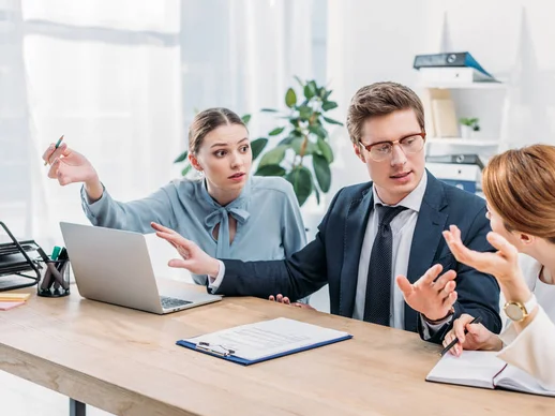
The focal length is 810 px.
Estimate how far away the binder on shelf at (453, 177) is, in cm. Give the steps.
Edge pixels: (426, 168), (480, 171)
Actual span ≈ 24.4 cm
Span in the image = √((480 − 426)² + (171 − 168)²) = 54 px
Distance = focal length × actual span ÷ span in the image = 810 × 24.4 ÷ 54 = 366.0 cm
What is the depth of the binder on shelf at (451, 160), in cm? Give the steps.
Edge pixels: (426, 156), (483, 163)
Actual span ≈ 25.8 cm
Span in the image = √((483 − 426)² + (163 − 156)²) = 57 px
Distance = focal length × actual span ÷ span in the image = 810 × 25.8 ÷ 57 = 366.6 cm
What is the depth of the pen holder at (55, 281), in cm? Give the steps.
Edge pixels: (51, 260), (51, 297)
Actual span ≈ 10.3 cm
Span in the image = 297 − 260 = 37 px
Distance = focal length × actual span ÷ span in the image = 810 × 10.3 ÷ 37 = 225.5 cm
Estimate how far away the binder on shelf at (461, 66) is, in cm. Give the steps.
Edge pixels: (414, 58), (499, 81)
Actual span ≈ 39.0 cm
Span in the image = √((499 − 414)² + (81 − 58)²) = 88 px
Distance = focal length × actual span ÷ span in the image = 810 × 39.0 ÷ 88 = 359.0 cm
